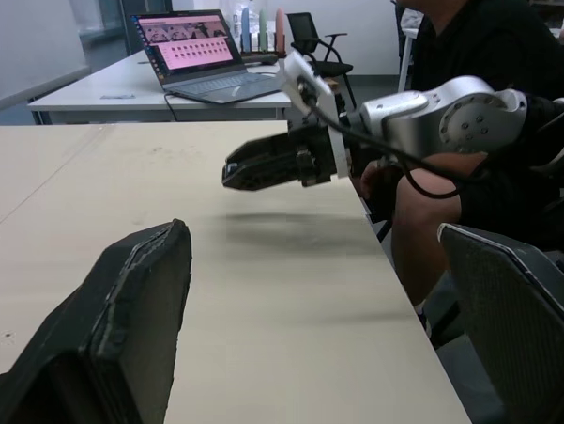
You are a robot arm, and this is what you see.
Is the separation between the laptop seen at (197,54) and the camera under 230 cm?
yes
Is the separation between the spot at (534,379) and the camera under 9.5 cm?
yes
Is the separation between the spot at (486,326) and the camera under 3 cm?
no
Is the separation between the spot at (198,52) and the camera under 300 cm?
yes
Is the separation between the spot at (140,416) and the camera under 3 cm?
no
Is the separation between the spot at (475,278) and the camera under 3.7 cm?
no
